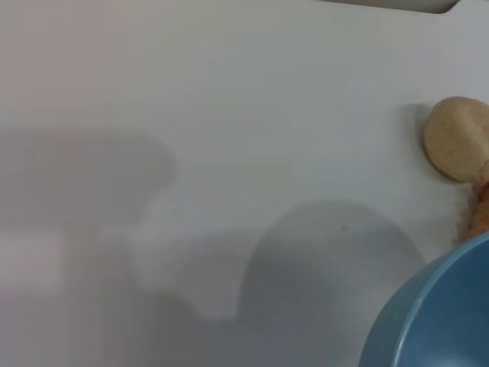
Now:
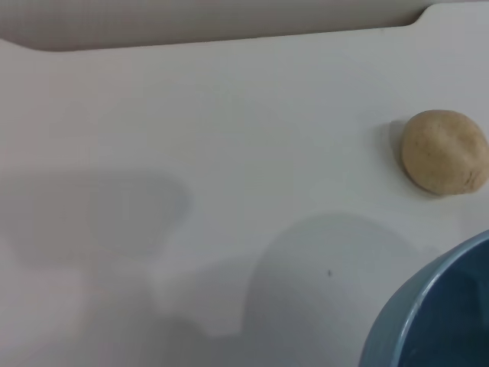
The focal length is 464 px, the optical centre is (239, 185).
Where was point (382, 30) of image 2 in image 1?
[416, 17]
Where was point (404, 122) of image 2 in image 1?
[428, 108]
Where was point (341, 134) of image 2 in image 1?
[368, 111]
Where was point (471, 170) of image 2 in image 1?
[487, 161]
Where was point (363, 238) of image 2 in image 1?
[378, 212]
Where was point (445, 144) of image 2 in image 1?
[468, 132]
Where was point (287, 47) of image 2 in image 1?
[325, 17]
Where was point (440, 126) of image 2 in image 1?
[466, 114]
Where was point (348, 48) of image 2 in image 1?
[383, 28]
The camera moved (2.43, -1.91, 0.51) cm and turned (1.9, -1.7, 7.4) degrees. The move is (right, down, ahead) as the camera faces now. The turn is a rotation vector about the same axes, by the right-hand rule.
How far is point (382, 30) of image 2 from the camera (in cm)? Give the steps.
Same point in image 1: (416, 17)
Lens distortion: small
With the camera's turn undone = (416, 17) rotated by (-1.9, 1.7, -7.4) degrees = (407, 10)
Shift in x = 407 − 382 = 25 px
Pixels from centre = 407 − 239 = 168 px
Depth = (focal length × move right − pixels from centre × move ahead) ÷ shift = (464 × 2.43 − 168 × 0.51) ÷ 25 = (1127.52 − 85.68) ÷ 25 = 1041.84 ÷ 25 = 41.7 cm
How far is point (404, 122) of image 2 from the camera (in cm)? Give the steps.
Same point in image 1: (428, 108)
Lens distortion: small
With the camera's turn undone = (428, 108) rotated by (-1.9, 1.7, -7.4) degrees = (432, 98)
Shift in x = 432 − 404 = 28 px
Pixels from centre = 432 − 239 = 193 px
Depth = (focal length × move right − pixels from centre × move ahead) ÷ shift = (464 × 2.43 − 193 × 0.51) ÷ 28 = (1127.52 − 98.43) ÷ 28 = 1029.09 ÷ 28 = 36.8 cm
